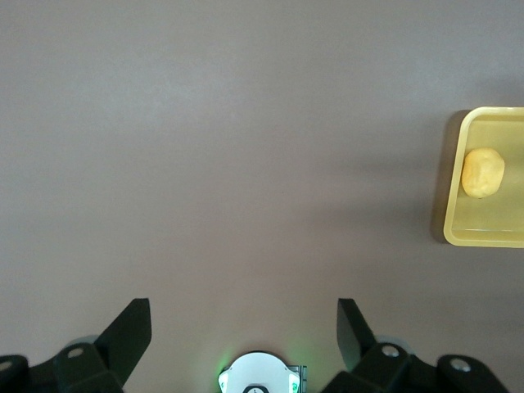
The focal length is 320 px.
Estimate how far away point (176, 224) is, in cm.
65.1
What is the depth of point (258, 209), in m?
0.633
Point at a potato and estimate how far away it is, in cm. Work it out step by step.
Location: (483, 171)
Edges: (483, 148), (483, 196)
Size in pixels = 196 - 148 = 48 px
True size ≈ 8.7 cm
Depth = focal length × true size / size in pixels = 320 × 8.7 / 48 = 58.0 cm
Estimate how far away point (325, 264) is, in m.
0.653
